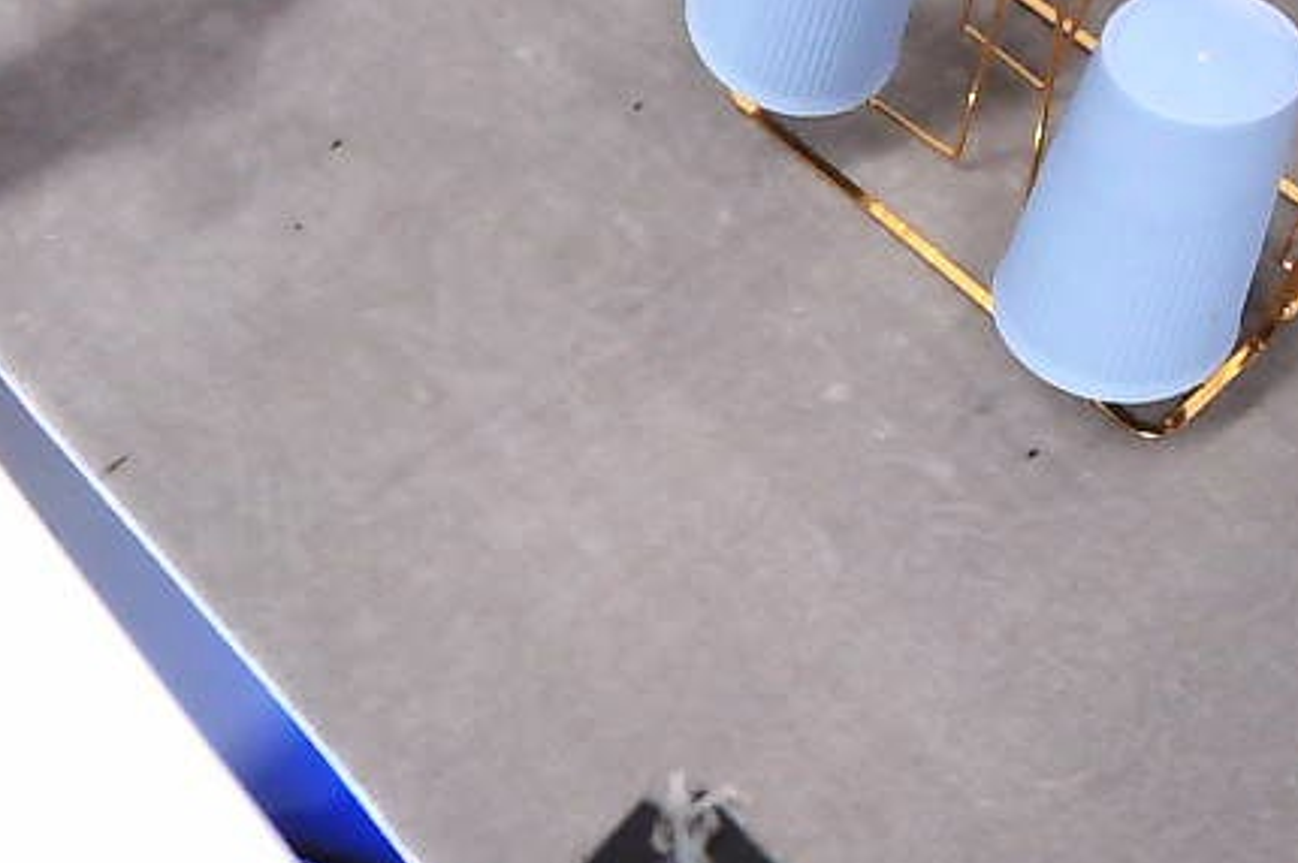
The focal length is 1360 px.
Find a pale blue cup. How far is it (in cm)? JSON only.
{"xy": [1127, 270], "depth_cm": 39.9}
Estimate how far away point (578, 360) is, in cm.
50.4
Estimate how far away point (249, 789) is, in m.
0.445
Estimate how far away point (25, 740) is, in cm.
44.5
